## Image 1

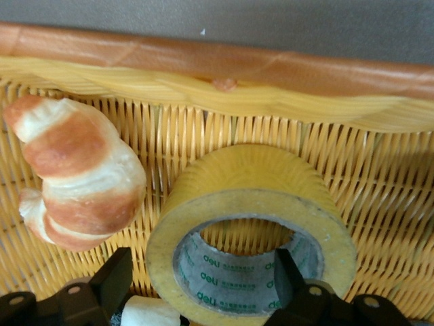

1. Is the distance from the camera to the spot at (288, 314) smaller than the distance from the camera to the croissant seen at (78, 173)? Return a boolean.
true
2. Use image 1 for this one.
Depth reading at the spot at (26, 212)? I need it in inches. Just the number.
6.6
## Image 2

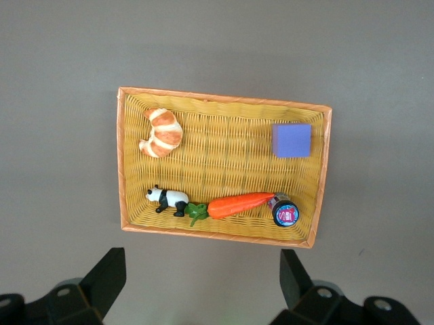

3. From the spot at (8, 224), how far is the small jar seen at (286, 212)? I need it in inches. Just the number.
24.7
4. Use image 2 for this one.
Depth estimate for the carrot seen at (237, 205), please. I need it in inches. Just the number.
21.6
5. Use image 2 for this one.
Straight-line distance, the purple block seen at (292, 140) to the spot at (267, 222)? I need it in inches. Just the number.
7.6
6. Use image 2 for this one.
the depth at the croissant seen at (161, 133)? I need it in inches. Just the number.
19.7
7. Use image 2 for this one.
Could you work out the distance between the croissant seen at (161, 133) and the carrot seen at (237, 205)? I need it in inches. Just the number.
8.4
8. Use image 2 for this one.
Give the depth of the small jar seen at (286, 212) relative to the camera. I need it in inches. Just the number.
19.3
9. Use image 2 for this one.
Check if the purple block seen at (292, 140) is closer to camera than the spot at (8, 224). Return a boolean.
true
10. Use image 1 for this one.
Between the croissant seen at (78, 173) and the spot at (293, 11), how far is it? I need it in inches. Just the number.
5.2
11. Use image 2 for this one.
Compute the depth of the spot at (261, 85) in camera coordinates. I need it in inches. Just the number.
20.9
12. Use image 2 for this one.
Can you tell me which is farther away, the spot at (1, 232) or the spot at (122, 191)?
spot at (1, 232)
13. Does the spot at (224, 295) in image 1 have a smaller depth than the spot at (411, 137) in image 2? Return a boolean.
true
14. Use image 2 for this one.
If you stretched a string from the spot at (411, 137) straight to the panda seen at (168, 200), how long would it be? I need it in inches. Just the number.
20.7
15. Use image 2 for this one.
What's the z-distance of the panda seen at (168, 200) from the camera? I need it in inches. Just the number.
21.5
